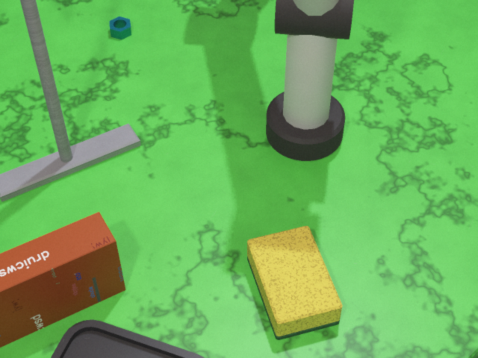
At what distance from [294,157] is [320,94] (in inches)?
3.27

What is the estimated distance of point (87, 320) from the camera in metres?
0.781

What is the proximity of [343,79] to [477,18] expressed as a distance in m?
0.210

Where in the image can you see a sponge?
(293, 283)

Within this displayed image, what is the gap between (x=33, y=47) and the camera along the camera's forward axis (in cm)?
77.9

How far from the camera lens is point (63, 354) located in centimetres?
76.4

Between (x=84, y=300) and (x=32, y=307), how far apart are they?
0.174 ft

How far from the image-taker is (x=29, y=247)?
0.745 meters

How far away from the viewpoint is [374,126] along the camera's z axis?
3.120 feet

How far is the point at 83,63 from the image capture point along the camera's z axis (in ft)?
3.341

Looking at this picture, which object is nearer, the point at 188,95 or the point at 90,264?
the point at 90,264

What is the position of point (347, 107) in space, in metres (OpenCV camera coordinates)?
(0.125, -0.083, 0.971)

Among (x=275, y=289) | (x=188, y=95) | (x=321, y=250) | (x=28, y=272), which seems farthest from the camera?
(x=188, y=95)

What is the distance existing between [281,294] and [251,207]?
13.2cm

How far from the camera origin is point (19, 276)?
72.7cm

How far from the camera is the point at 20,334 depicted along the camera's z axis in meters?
0.776

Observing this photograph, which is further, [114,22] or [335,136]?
[114,22]

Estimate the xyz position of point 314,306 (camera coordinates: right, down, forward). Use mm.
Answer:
(69, 116, 764)
